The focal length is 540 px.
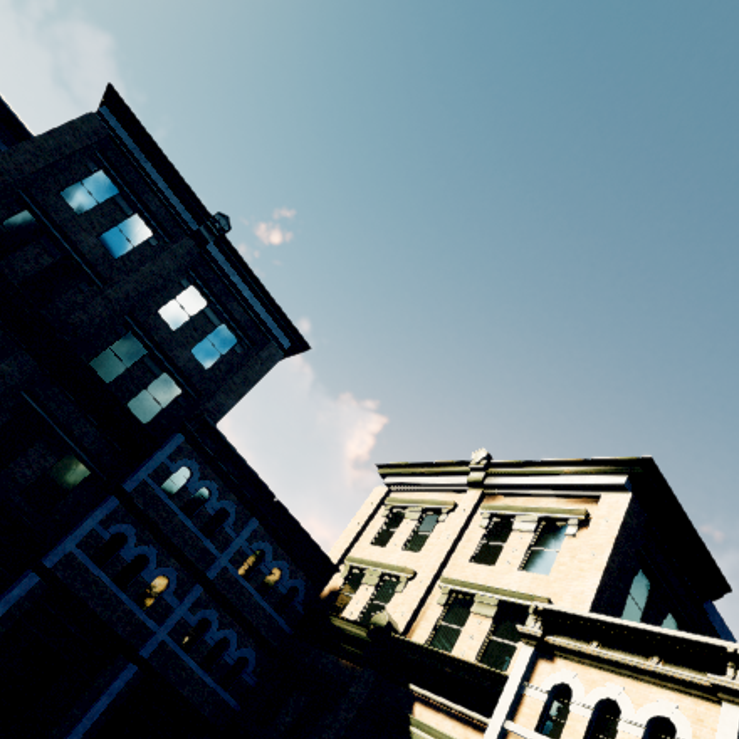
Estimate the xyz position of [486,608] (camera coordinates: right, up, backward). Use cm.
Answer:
(318, -669, -1543)

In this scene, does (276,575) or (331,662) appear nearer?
(331,662)

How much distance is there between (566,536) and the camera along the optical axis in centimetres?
1601

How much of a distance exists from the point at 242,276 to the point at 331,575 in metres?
12.0

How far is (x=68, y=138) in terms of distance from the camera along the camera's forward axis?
17053 mm

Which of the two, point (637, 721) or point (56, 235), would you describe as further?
point (56, 235)

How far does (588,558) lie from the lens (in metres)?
14.7

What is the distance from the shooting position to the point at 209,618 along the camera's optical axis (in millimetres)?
17160

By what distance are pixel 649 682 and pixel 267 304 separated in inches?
633

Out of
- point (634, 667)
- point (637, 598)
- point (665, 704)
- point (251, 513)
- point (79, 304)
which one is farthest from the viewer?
point (251, 513)

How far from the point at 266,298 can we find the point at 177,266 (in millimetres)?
3580

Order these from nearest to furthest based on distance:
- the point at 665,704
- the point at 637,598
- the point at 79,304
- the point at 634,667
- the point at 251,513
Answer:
the point at 665,704 → the point at 634,667 → the point at 637,598 → the point at 79,304 → the point at 251,513

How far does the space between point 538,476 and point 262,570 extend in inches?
390

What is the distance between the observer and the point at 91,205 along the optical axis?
57.6ft

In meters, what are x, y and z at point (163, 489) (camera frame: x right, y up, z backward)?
(-6.79, -3.93, -17.08)

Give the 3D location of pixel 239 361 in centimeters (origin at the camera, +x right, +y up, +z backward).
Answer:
(-504, 29, -2013)

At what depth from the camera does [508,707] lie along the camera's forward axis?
39.1ft

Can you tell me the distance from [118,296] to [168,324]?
1996mm

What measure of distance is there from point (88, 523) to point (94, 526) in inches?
11.6

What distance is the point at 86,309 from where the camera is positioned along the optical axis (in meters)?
16.7

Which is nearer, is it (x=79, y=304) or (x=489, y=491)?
(x=79, y=304)

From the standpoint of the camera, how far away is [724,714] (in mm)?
9764

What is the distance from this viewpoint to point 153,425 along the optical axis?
17698 mm
